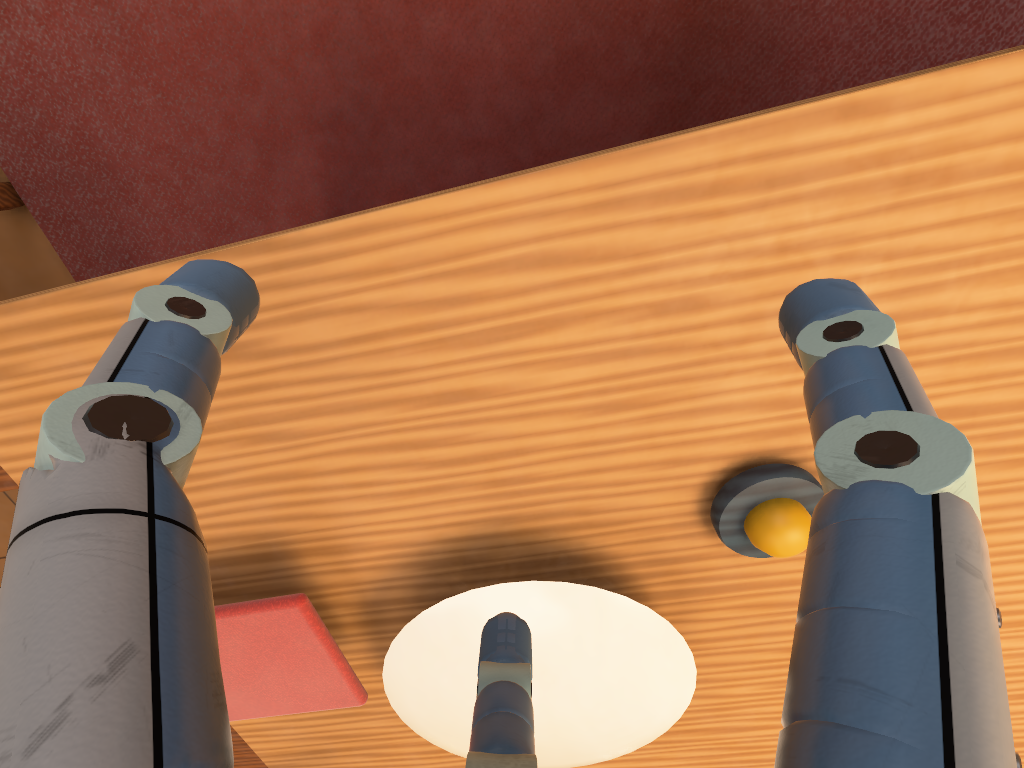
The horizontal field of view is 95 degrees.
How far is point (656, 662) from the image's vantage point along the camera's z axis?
43.6 centimetres

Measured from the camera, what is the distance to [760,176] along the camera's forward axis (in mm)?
307

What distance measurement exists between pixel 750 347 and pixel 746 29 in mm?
822

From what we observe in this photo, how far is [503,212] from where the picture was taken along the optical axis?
0.321m

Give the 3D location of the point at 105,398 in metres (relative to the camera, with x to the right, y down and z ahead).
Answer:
(-0.056, 0.002, 0.065)

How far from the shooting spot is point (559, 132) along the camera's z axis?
0.934 meters

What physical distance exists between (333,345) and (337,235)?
0.278 feet

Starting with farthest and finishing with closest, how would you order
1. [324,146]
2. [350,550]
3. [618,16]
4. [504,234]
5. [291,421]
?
1. [324,146]
2. [618,16]
3. [350,550]
4. [291,421]
5. [504,234]

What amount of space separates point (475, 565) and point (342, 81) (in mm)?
919

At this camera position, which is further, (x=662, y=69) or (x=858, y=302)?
(x=662, y=69)

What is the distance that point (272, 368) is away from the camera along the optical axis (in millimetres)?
378

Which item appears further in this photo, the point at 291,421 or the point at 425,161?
the point at 425,161

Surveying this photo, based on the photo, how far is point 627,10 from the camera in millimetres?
844

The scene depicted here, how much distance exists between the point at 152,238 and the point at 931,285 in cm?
132.7

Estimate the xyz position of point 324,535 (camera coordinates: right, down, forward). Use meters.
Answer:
(-0.183, 0.148, 0.460)

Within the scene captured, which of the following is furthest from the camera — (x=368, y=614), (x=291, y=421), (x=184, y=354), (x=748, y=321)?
(x=368, y=614)

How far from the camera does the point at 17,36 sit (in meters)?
0.879

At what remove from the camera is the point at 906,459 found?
0.063 m

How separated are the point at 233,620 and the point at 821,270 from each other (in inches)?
21.73

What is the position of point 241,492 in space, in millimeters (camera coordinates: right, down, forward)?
(-251, 101, 437)

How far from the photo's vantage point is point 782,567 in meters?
0.468

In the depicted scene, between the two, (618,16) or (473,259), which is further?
(618,16)

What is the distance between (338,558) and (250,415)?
0.568 ft
